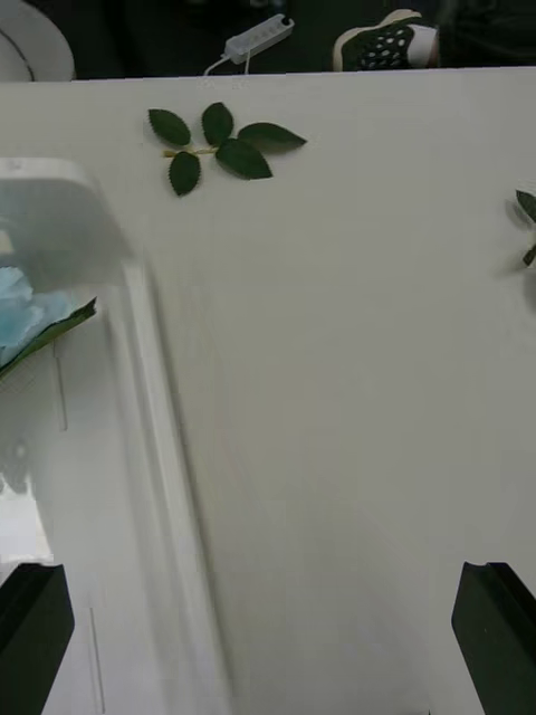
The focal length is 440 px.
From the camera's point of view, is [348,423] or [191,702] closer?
[191,702]

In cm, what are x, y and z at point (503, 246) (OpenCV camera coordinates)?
(26.4, -12.4, 48.3)

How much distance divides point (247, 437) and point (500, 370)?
0.263 metres

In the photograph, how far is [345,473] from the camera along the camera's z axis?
0.354m

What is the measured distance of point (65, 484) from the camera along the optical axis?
0.291m

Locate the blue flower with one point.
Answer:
(24, 313)

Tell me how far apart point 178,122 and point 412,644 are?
48.6 cm

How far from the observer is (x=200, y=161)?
41.5 centimetres

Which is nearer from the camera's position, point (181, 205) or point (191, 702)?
point (191, 702)

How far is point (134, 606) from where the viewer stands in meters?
0.277

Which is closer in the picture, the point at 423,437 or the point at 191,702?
the point at 191,702

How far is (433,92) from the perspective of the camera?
1.772 ft

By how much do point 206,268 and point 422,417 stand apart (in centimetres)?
23.2

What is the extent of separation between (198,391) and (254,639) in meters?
0.180

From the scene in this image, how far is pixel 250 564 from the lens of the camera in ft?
1.031

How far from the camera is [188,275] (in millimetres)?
376

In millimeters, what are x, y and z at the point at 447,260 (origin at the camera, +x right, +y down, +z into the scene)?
(190, -101, 455)

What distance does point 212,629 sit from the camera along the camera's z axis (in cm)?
26.1
